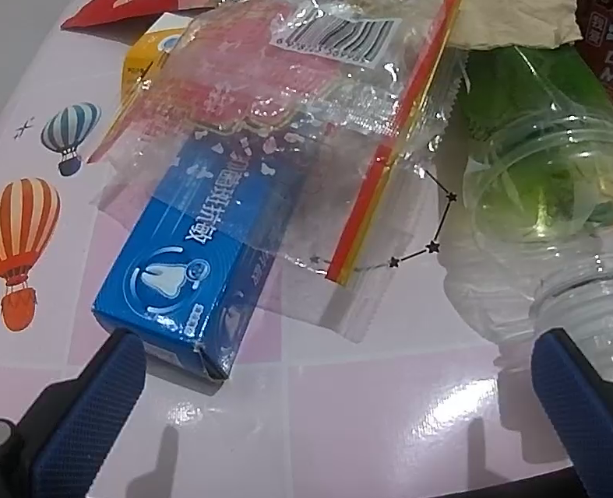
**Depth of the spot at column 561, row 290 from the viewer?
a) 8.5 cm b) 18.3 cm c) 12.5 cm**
c) 12.5 cm

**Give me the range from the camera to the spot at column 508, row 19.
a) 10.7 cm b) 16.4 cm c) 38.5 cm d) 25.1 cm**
b) 16.4 cm

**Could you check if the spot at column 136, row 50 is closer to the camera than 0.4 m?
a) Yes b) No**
a) Yes

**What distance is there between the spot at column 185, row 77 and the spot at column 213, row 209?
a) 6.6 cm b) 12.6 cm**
a) 6.6 cm

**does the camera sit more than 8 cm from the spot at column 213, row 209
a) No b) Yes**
b) Yes

